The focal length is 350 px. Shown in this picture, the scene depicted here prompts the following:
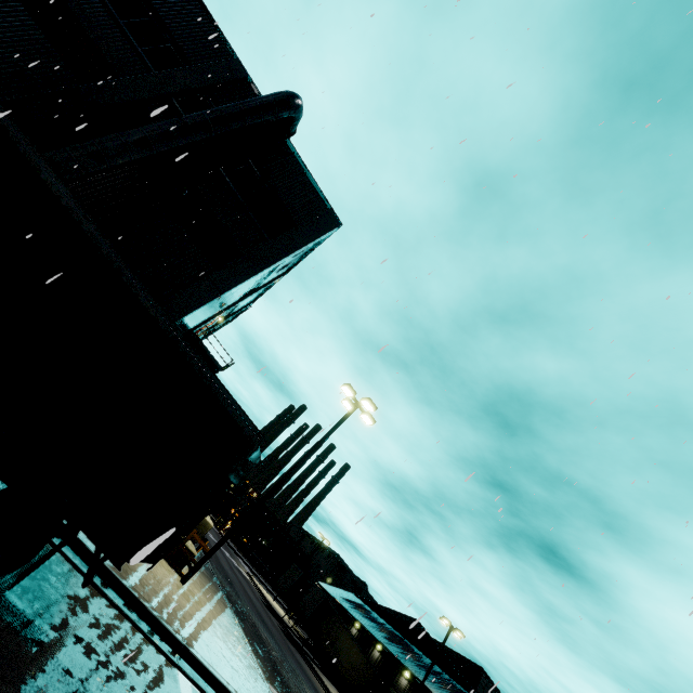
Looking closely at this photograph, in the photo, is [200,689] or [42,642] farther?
[200,689]

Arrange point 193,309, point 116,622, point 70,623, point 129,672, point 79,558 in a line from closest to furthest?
point 70,623 → point 129,672 → point 116,622 → point 79,558 → point 193,309

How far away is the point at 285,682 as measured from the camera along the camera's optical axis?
16.6m

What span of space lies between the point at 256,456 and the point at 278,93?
1579cm

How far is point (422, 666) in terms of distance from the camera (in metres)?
34.6

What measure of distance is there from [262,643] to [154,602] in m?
14.3

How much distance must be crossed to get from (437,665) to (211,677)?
132ft

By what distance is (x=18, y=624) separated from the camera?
15.5 ft

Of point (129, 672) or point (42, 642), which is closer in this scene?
point (42, 642)

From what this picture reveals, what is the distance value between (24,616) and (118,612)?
313 centimetres

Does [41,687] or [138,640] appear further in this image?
[138,640]

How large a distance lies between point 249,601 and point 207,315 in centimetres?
2314

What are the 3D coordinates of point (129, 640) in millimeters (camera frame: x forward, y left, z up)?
(6934, 4344, -5883)

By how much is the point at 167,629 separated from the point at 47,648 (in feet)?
13.4

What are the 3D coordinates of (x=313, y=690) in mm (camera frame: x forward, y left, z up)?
(22219, 2118, -22045)

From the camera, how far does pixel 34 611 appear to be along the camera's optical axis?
17.0ft

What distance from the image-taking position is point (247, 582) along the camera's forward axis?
125 ft

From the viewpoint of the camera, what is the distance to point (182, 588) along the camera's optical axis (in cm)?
1191

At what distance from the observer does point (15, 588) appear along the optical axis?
17.0 ft

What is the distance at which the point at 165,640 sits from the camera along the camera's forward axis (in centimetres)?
808

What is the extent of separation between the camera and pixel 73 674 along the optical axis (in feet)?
16.1

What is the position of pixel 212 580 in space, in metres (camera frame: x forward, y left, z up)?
(18.06, 6.97, -12.22)

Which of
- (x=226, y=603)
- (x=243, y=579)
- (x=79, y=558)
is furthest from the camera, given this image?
(x=243, y=579)
